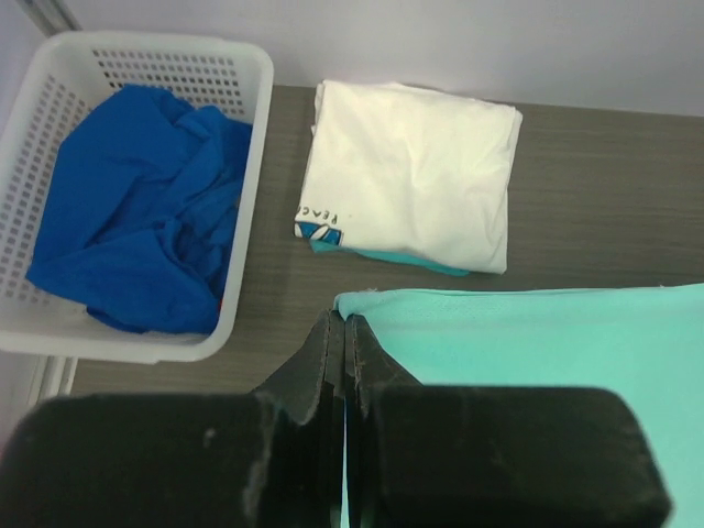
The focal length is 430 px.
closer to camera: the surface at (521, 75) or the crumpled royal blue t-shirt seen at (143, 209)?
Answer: The crumpled royal blue t-shirt seen at (143, 209).
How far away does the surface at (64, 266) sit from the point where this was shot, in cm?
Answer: Approx. 41.3cm.
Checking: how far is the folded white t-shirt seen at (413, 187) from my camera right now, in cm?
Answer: Approx. 50.0cm.
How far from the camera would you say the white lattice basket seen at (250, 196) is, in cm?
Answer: Approx. 42.2cm.
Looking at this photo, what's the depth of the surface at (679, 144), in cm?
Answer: Approx. 58.2cm.
